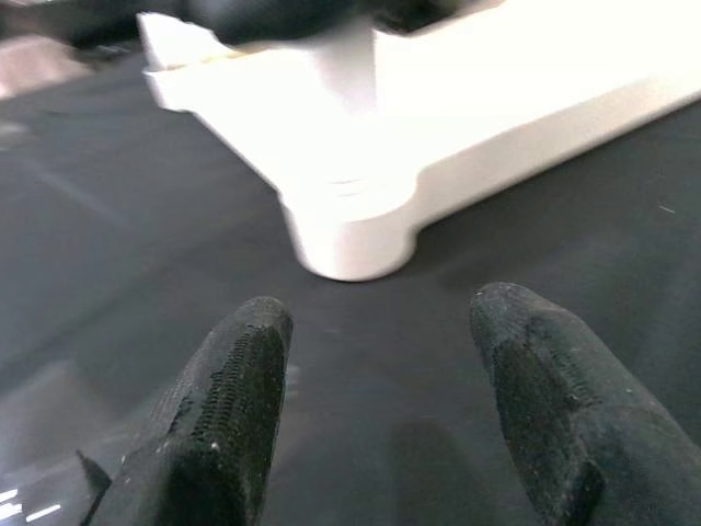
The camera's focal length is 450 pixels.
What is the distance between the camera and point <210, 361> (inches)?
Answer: 2.8
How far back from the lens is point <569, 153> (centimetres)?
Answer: 27.1
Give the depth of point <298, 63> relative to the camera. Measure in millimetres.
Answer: 159
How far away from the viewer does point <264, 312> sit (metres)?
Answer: 0.089
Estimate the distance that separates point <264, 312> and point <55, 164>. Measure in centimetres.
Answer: 36.9
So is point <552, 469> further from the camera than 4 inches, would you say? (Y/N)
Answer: N
